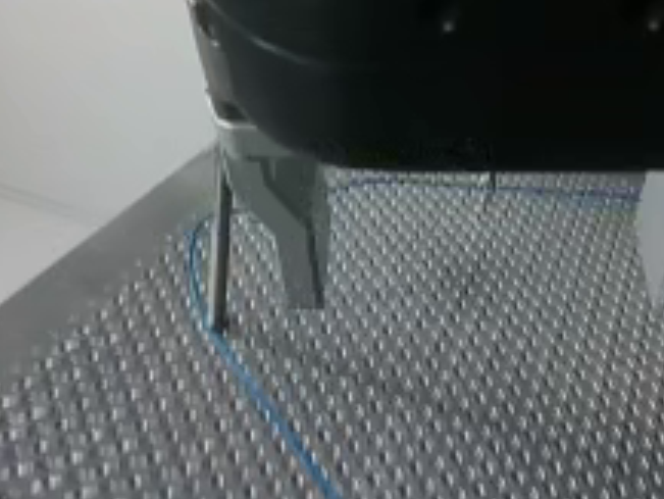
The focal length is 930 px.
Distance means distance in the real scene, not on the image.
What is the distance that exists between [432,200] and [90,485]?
0.422 m

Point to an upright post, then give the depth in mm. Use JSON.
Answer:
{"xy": [218, 249], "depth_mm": 617}

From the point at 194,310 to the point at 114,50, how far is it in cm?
116.6

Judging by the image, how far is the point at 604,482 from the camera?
0.563 metres

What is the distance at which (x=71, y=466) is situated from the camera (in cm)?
53.5

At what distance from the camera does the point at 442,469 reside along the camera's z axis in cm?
55.9

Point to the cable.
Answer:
(283, 433)

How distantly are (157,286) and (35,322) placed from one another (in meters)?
0.088

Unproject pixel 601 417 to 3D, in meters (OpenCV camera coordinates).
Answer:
(0.180, 0.113, 0.612)

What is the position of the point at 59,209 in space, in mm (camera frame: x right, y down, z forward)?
(-554, -82, 1969)

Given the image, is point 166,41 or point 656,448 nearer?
point 656,448

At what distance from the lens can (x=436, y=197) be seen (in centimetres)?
84.4

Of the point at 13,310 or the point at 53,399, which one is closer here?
the point at 53,399

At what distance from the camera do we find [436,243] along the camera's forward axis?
77.6cm

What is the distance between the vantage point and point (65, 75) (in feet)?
5.869

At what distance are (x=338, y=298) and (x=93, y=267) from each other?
17.8 cm

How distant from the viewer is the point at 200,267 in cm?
71.0

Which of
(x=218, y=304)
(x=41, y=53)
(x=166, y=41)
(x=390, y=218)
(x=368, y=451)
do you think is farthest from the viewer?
(x=41, y=53)

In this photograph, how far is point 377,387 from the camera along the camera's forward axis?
0.616 metres
